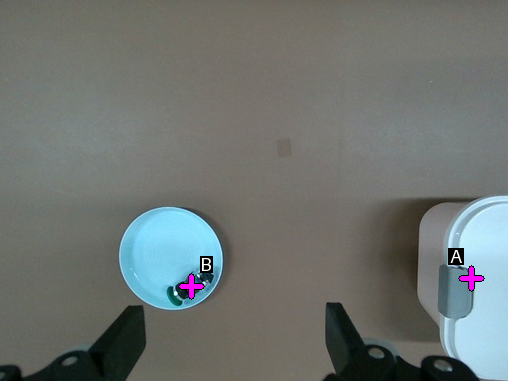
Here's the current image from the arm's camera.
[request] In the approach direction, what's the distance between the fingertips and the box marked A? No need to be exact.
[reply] Around 0.21 m forward.
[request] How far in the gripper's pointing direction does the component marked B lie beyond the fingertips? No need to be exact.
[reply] About 0.34 m along the axis.
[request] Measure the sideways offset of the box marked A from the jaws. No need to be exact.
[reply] It's 0.28 m to the right.
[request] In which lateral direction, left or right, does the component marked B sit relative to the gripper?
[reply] Confirmed: left.
